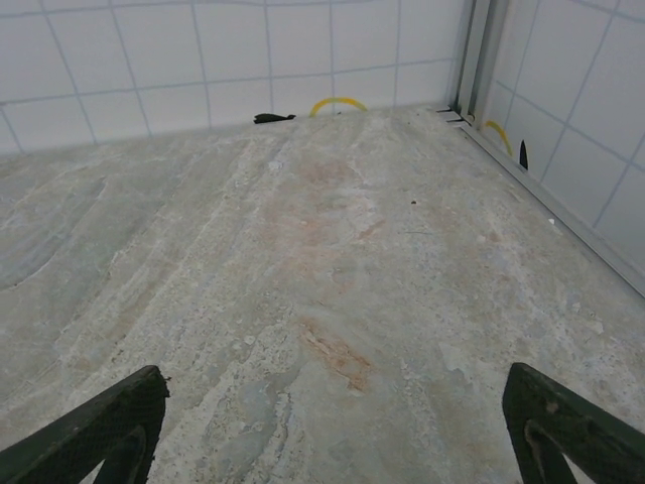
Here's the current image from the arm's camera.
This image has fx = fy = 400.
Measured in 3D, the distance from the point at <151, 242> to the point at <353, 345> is 6.6 inches.
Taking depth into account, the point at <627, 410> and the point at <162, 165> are 15.0 inches apart.
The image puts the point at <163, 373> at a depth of 8.1 inches.
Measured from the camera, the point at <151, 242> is 11.3 inches away.
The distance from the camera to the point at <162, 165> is 14.6 inches.
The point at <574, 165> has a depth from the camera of 14.4 inches.
